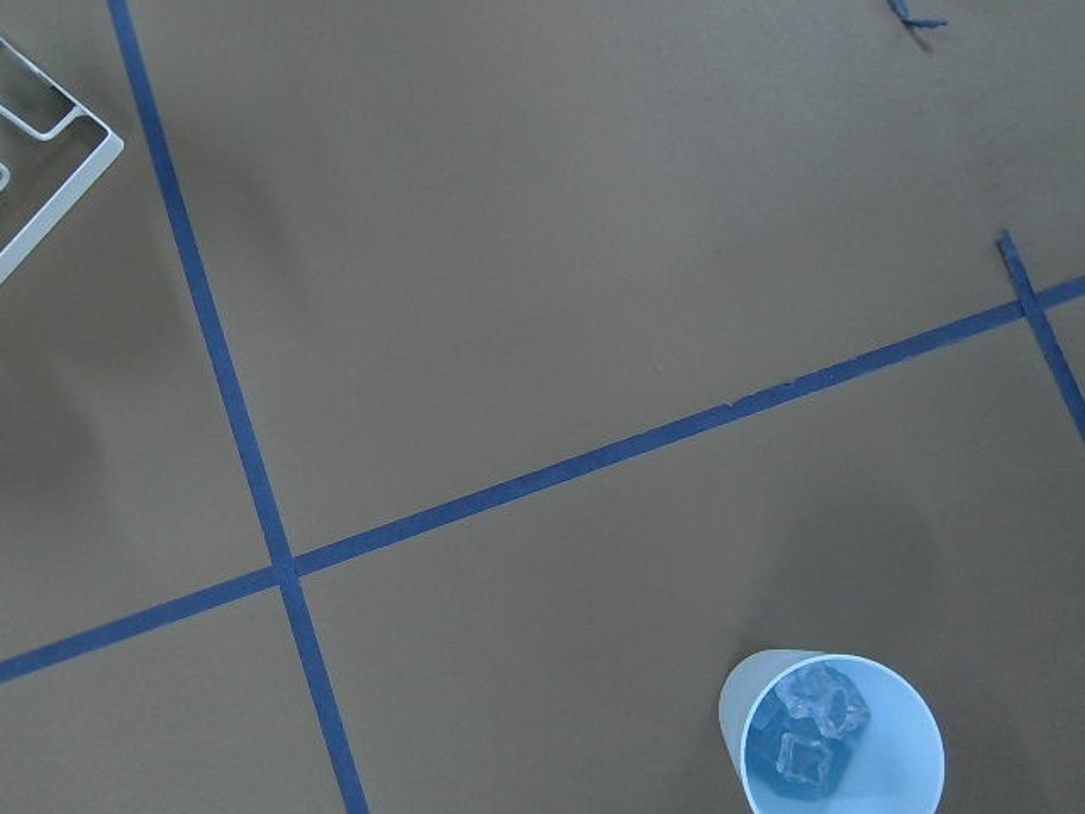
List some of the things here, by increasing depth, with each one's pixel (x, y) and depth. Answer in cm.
- white cup: [897, 765], 32.5 cm
- blue tape scrap: [1034, 312], 40.5 cm

